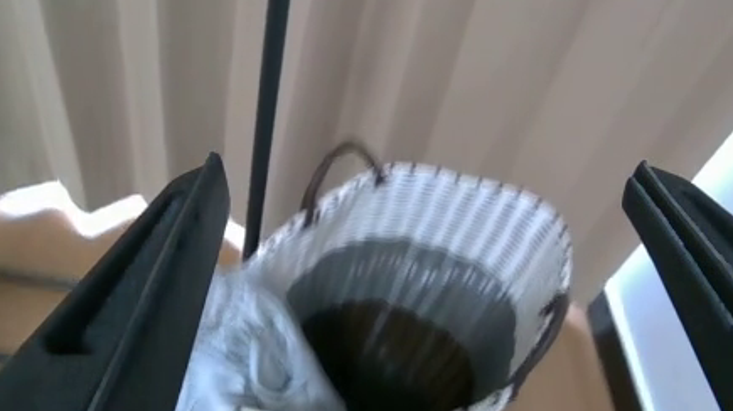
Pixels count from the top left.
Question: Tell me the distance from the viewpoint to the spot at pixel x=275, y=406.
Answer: About 0.544 m from the camera.

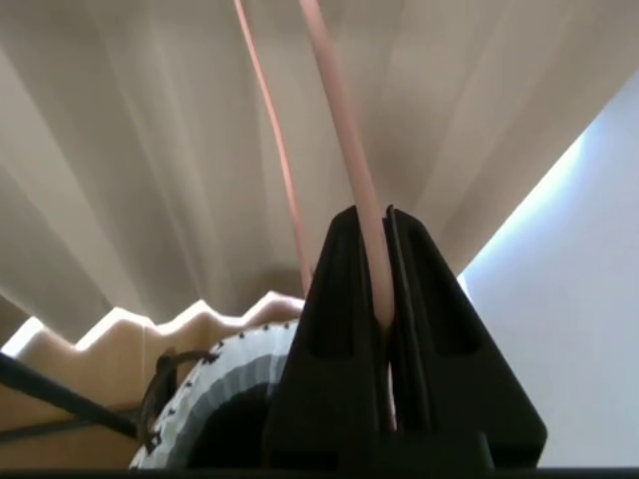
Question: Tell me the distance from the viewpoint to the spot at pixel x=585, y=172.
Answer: About 0.626 m from the camera.

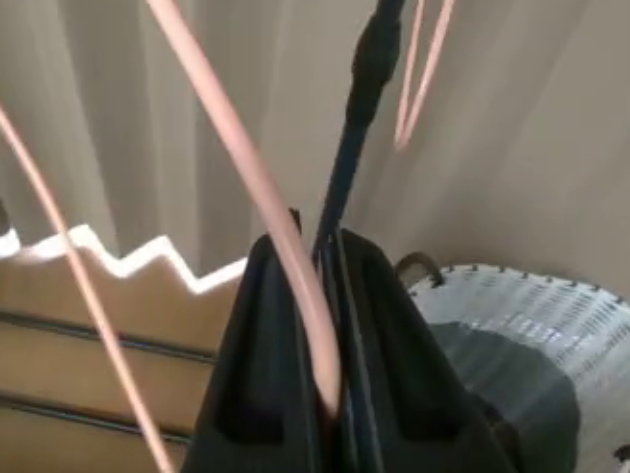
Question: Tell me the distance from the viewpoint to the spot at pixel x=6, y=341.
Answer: About 1.078 m from the camera.

